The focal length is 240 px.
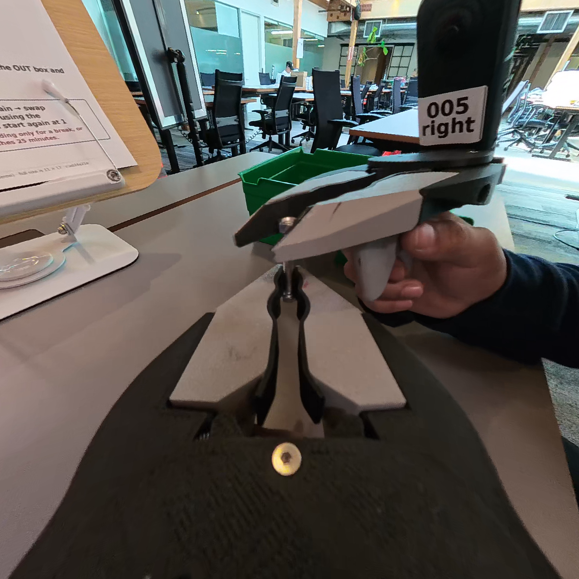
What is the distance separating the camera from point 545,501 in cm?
15.5

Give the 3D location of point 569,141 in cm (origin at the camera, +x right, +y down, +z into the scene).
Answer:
(546.8, -288.6, 474.9)

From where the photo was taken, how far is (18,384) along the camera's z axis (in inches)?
7.95

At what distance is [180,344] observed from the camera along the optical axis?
0.267ft

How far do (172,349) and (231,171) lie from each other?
0.708 meters

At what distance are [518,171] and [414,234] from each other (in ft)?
16.799

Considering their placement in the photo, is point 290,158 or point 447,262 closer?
point 447,262

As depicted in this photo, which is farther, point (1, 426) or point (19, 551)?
point (1, 426)

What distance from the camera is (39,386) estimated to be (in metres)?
0.201

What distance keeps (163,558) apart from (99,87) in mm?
389

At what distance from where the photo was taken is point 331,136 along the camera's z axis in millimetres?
2090

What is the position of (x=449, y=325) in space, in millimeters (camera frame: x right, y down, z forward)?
(141, 32, 213)

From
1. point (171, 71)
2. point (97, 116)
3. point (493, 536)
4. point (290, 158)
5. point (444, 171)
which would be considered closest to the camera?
point (493, 536)

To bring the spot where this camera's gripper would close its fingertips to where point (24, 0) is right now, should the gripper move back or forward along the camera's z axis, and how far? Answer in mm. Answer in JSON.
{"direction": "forward", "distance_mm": 67}

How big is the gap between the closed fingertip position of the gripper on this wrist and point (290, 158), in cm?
36.4

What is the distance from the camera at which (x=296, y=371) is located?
0.719 ft

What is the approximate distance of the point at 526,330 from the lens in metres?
0.192

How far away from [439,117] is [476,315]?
0.148 m

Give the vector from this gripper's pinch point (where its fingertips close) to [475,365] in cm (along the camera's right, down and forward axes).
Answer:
(17.6, 8.6, 7.7)

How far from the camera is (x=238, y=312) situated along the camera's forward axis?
0.313ft

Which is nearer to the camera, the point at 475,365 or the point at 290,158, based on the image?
the point at 475,365

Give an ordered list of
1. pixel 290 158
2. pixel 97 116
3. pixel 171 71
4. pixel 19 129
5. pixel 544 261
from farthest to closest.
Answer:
pixel 171 71 → pixel 290 158 → pixel 97 116 → pixel 19 129 → pixel 544 261

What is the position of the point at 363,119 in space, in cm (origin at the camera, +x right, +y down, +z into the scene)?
(68.8, -157.6, 224.9)

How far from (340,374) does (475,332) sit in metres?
0.199

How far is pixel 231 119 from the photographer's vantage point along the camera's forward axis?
9.049 feet

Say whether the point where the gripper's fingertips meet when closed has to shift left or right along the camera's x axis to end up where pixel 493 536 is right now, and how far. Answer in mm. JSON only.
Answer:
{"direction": "right", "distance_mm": 35}

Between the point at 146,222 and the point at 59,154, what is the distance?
204 mm
